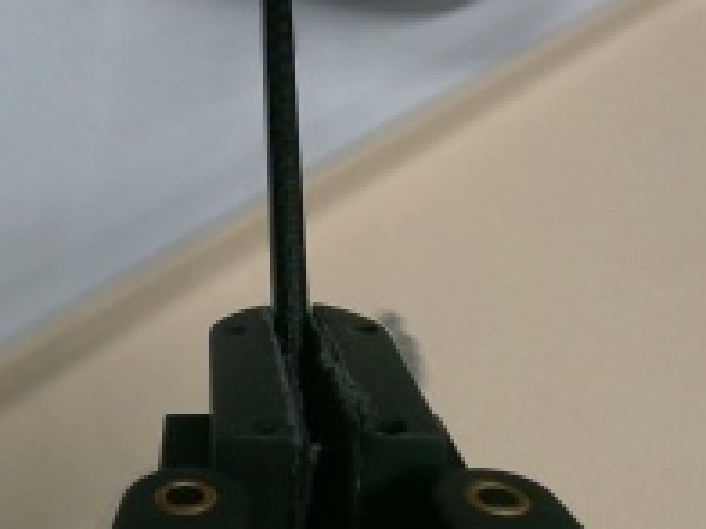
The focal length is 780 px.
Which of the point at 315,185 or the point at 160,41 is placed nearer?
the point at 315,185

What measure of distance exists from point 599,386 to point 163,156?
0.438 feet

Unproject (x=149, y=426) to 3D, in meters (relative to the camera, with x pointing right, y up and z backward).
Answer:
(-0.046, -0.036, -0.168)

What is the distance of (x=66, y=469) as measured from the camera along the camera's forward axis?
0.157m

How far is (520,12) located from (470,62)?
0.041 meters

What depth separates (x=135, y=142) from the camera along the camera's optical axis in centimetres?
21.0

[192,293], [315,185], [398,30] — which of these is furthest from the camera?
[398,30]

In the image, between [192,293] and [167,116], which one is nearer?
[192,293]

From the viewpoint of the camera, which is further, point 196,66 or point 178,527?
point 196,66

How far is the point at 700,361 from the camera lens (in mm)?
241

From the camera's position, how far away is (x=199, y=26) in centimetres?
24.1

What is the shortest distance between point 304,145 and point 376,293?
0.051m

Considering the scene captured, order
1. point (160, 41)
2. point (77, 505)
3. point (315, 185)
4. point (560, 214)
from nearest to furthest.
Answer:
point (77, 505), point (315, 185), point (160, 41), point (560, 214)

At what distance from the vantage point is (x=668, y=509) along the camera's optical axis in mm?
210

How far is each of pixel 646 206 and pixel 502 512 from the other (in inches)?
8.47

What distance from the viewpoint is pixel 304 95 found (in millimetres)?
242

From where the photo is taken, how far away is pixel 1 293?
0.173 meters

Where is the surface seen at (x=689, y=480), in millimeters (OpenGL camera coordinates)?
(87, -57, -217)

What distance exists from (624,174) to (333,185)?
110 millimetres

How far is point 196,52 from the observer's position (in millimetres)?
235

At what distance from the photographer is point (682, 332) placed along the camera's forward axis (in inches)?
9.61

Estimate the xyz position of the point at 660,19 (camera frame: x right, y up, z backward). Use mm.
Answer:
(114, 92, -326)

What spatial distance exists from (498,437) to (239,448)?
0.137 metres
